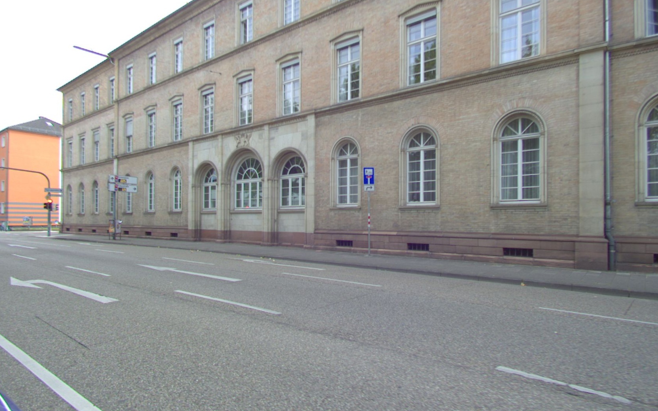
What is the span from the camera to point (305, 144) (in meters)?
17.5

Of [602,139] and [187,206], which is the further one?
[187,206]

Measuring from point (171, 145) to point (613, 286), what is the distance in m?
22.9

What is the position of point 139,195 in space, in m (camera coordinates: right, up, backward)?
(-13.21, 0.70, -26.99)

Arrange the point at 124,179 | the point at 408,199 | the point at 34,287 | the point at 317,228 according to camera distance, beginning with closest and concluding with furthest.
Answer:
the point at 34,287, the point at 408,199, the point at 317,228, the point at 124,179

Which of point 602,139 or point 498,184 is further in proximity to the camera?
point 498,184

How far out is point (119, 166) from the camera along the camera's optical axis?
1139 inches

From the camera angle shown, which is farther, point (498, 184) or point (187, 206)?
point (187, 206)

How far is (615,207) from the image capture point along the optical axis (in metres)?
10.9

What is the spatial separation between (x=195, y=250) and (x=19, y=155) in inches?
1767

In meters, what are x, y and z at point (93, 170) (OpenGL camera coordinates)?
(-19.96, 2.86, -32.74)

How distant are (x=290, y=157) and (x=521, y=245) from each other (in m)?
10.7

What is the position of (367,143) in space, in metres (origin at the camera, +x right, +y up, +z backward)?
(1.52, 2.35, -15.40)

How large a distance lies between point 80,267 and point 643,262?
15662 mm

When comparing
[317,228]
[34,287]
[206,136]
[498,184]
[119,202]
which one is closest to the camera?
[34,287]

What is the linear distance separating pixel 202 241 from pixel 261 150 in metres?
7.10

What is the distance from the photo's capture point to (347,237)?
51.9ft

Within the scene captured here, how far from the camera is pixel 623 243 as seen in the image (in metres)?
10.7

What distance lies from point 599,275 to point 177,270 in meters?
11.0

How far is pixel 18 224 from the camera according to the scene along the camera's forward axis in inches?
1883

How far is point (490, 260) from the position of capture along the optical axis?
40.6 ft

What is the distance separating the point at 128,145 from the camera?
2892 cm

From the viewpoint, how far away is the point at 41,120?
55901 mm
